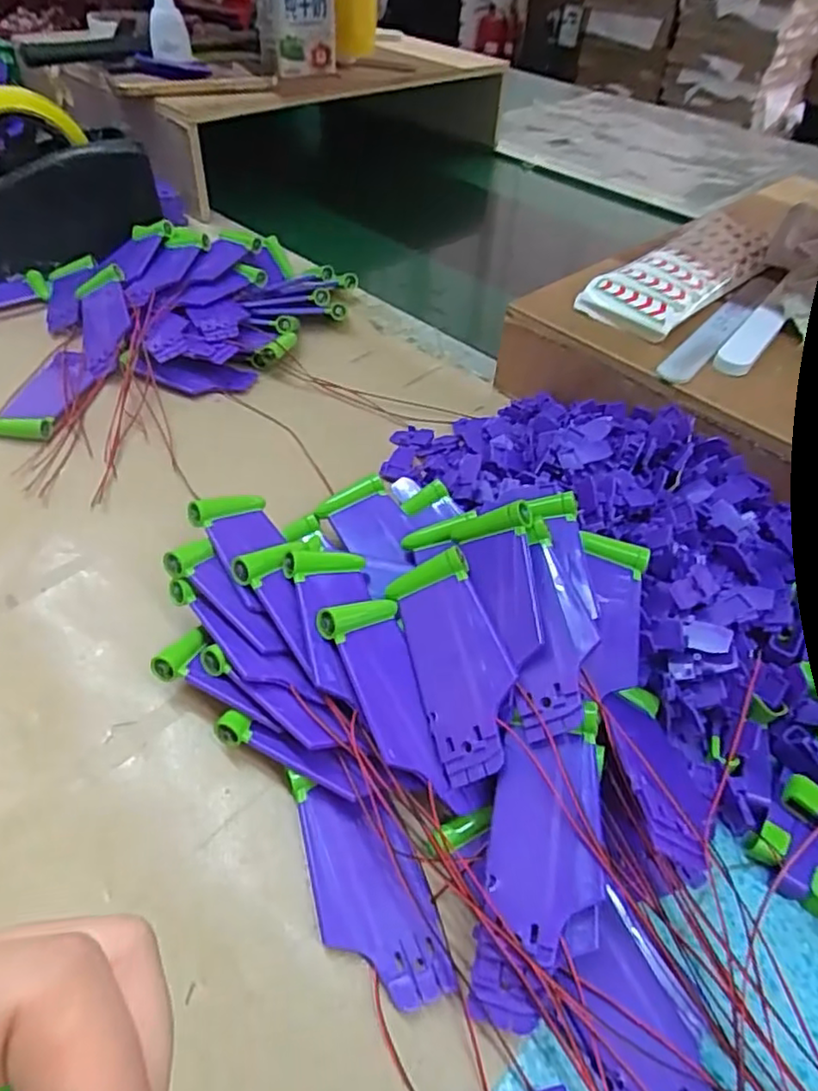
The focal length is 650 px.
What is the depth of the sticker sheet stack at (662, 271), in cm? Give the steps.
Opposite edges: (604, 323), (766, 232)
Real size ≈ 12.4 cm
Size in the image = √((766 − 604)² + (323 − 232)²) = 186 px
Distance from the camera = focal length × real size ÷ size in the image = 650 × 12.4 ÷ 186 = 43.3 cm
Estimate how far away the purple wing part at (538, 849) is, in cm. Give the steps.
Opposite edges: (547, 743), (547, 967)
Real size ≈ 7.5 cm
Size in the image = 967 − 743 = 224 px
Distance from the camera = focal length × real size ÷ size in the image = 650 × 7.5 ÷ 224 = 21.8 cm
